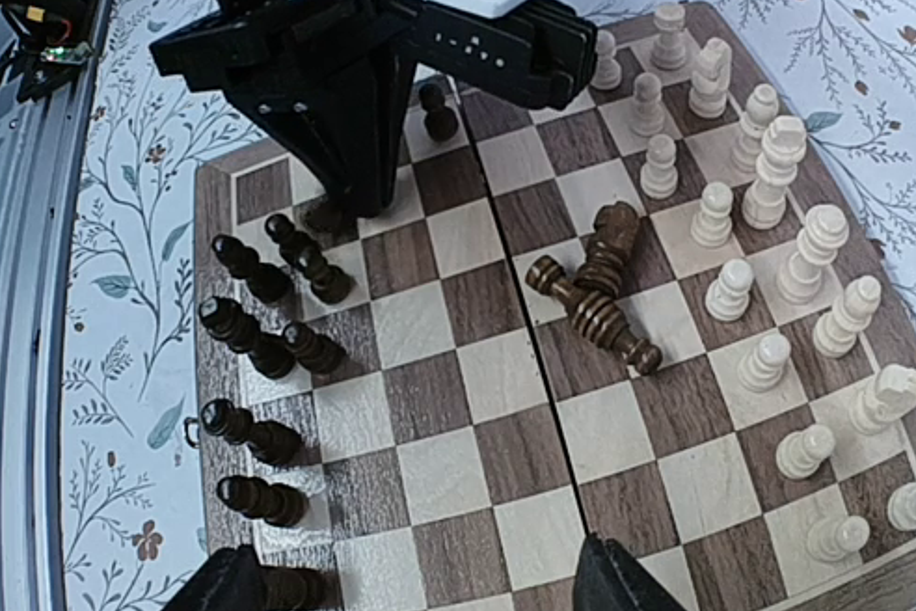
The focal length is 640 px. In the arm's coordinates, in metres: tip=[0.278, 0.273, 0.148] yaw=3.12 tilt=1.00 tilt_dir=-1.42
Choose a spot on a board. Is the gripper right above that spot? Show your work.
Board: at (475, 440)
Where the gripper would land: (507, 580)
Offset right in the picture ≈ -0.008 m
Offset up in the picture ≈ 0.051 m
Picture right, in the arm's axes = (cos(yaw), sin(yaw)) = (cos(3.12), sin(3.12)) = (-1.000, 0.022)
Picture up, in the arm's axes = (-sin(yaw), cos(yaw)) = (-0.022, -1.000)
Move = offset right · picture right + offset up · picture up = -0.008 · (-1.000, 0.022) + 0.051 · (-0.022, -1.000) = (0.007, -0.051) m
New position = tip + move = (0.278, 0.273) + (0.007, -0.051) = (0.285, 0.222) m
Length of the move = √(0.007² + (-0.051)²) = 0.051 m
Lined up (within 0.02 m)? 0.051 ≥ 0.02, so no
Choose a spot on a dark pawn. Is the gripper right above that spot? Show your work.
Dark pawn: at (274, 442)
Where the gripper would land: (507, 580)
Offset right in the picture ≈ -0.081 m
Offset up in the picture ≈ 0.053 m
Picture right, in the arm's axes = (cos(yaw), sin(yaw)) = (cos(3.12), sin(3.12)) = (-1.000, 0.022)
Picture up, in the arm's axes = (-sin(yaw), cos(yaw)) = (-0.022, -1.000)
Move = offset right · picture right + offset up · picture up = -0.081 · (-1.000, 0.022) + 0.053 · (-0.022, -1.000) = (0.080, -0.055) m
New position = tip + move = (0.278, 0.273) + (0.080, -0.055) = (0.358, 0.218) m
Length of the move = √(0.080² + (-0.055)²) = 0.097 m
Lined up (within 0.02 m)? 0.097 ≥ 0.02, so no
